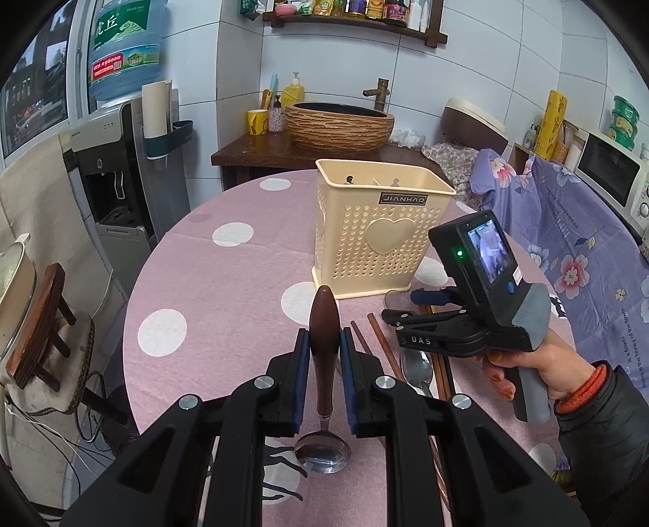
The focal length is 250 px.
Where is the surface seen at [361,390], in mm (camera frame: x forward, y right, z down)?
(76, 12, 39)

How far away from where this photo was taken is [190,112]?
0.63 m

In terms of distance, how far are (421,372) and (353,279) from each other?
0.436 feet

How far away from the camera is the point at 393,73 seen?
0.78m

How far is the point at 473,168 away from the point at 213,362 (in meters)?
0.85

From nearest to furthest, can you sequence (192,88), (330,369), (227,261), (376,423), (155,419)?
(376,423) → (330,369) → (155,419) → (227,261) → (192,88)

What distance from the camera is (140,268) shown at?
0.76m

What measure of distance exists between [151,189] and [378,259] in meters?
0.75

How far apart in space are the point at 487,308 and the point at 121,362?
1.26 m

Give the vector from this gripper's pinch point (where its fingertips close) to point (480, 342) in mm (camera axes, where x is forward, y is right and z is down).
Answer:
(20, 114, 17)

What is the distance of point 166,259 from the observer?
1.082 ft

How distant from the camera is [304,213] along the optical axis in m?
0.45

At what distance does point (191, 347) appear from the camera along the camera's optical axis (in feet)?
0.78

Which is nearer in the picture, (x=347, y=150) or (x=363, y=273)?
(x=363, y=273)

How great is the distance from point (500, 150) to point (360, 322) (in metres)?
0.97

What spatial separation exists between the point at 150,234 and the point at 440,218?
830 mm

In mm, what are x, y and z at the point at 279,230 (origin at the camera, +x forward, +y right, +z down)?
(402, -75, -68)

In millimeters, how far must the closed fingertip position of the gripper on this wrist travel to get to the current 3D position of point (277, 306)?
171

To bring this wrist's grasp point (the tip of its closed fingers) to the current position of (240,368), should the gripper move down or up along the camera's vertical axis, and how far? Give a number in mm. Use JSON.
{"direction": "down", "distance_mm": 63}

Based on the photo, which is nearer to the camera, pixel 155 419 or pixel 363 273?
pixel 155 419

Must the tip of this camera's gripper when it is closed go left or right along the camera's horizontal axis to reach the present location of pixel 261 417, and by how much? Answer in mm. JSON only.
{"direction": "left", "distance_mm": 19}

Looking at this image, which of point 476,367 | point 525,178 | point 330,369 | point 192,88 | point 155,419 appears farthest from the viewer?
point 525,178

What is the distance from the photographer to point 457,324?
170 millimetres

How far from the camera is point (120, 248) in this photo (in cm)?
69.9

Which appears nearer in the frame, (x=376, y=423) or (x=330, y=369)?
(x=376, y=423)

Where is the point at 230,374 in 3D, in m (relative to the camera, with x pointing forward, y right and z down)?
(0.223, -0.095, 0.103)

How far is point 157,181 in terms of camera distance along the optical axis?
0.64m
